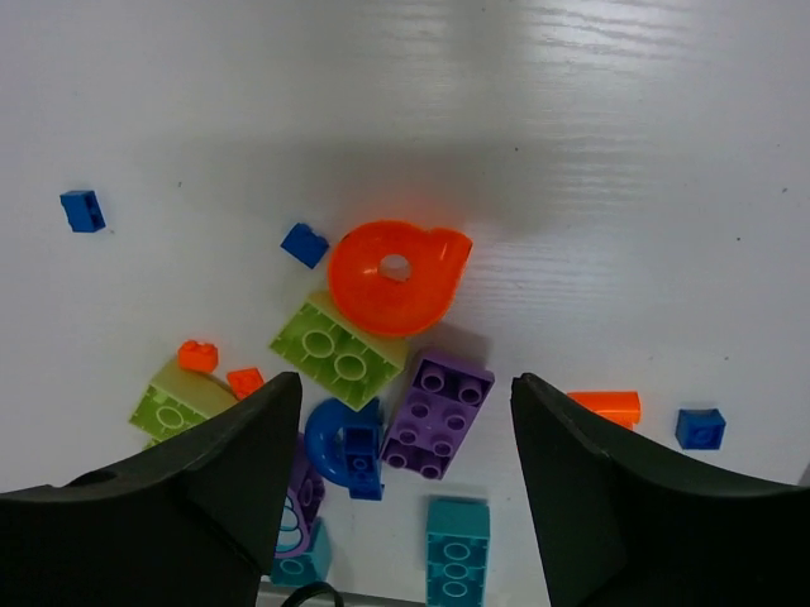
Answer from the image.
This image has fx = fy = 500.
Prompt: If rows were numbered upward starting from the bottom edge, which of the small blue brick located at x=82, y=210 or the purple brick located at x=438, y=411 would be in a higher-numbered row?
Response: the small blue brick

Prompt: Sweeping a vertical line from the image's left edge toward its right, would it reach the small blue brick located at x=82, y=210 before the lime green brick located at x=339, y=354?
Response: yes

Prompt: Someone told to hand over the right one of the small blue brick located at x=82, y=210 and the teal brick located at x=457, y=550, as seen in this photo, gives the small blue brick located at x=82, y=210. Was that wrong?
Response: yes

